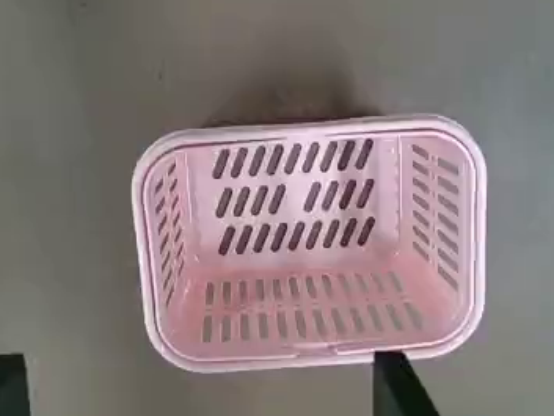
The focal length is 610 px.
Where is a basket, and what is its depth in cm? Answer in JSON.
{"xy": [308, 244], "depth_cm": 62.7}
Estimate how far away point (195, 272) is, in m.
0.615
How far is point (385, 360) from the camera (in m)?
0.136
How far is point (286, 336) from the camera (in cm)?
51.8
